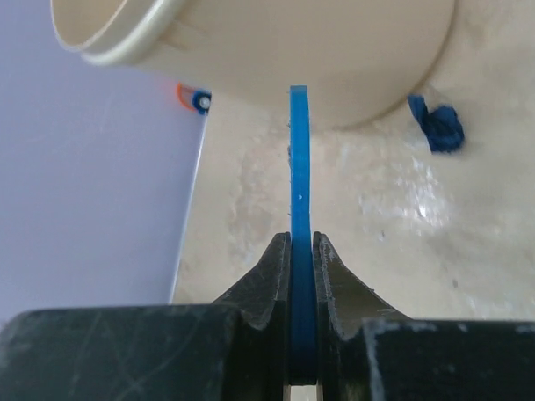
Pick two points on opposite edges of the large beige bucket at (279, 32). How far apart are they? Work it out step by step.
Real span ≈ 27.2 cm
Edges: (81, 54), (439, 54)
Span in pixels = 439 - 81 = 358 px
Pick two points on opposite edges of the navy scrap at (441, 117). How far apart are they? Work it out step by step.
Real span ≈ 3.2 cm
Edges: (421, 129), (455, 111)
Span in pixels = √((455 - 421)² + (129 - 111)²) = 38 px
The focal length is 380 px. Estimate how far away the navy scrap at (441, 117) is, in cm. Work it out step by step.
Depth = focal length × real span / span in pixels = 380 × 3.2 / 38 = 32.0 cm
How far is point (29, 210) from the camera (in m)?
0.478
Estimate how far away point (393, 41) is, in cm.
28.3
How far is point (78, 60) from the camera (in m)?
0.488
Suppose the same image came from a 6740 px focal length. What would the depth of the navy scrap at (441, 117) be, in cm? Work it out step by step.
Depth = focal length × real span / span in pixels = 6740 × 3.2 / 38 = 567.6 cm
